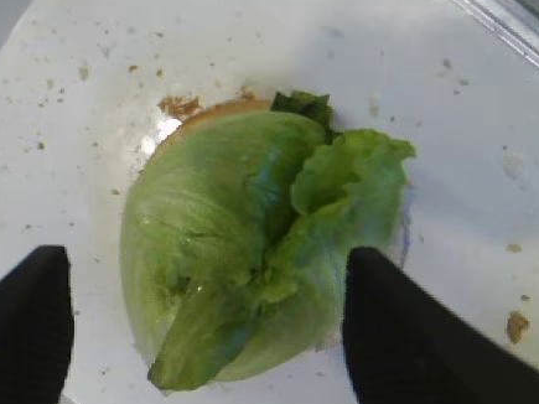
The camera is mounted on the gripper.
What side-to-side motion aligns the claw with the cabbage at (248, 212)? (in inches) 0.5 in right, more or less.
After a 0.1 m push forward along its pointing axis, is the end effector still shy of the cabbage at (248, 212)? no
